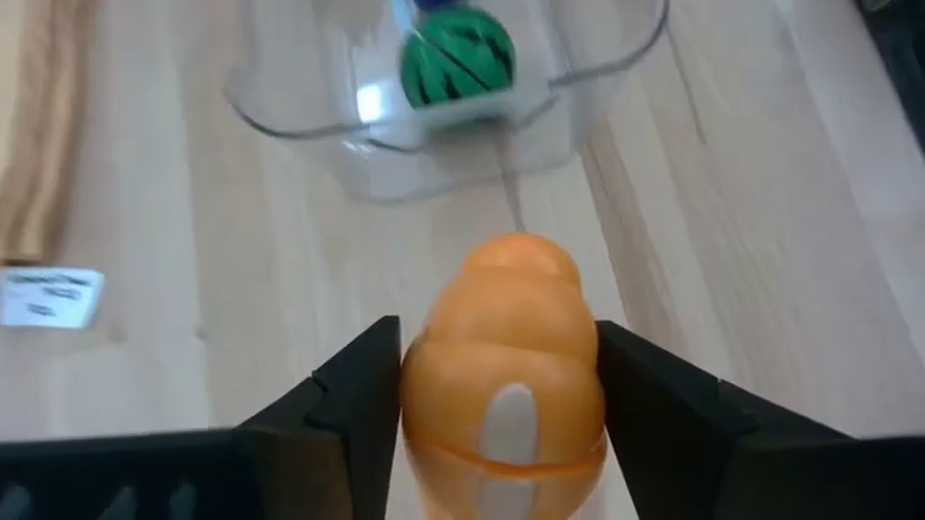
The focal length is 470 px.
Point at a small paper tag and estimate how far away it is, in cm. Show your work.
Pixel: (49, 293)
Opposite edges: (51, 326), (53, 268)
Span in the image = √((53 − 51)² + (326 − 268)²) = 58 px
Actual span ≈ 3.4 cm
Depth = focal length × actual span / span in the image = 470 × 3.4 / 58 = 27.6 cm
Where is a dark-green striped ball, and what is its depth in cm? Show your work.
Pixel: (457, 52)
Opposite edges: (401, 65), (511, 41)
Span in the image = √((511 − 401)² + (65 − 41)²) = 113 px
Actual span ≈ 5.7 cm
Depth = focal length × actual span / span in the image = 470 × 5.7 / 113 = 23.7 cm
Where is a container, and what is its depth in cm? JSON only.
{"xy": [312, 88], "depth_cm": 29.0}
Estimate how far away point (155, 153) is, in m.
0.29
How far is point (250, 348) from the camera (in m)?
0.26
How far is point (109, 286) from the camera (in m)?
0.28
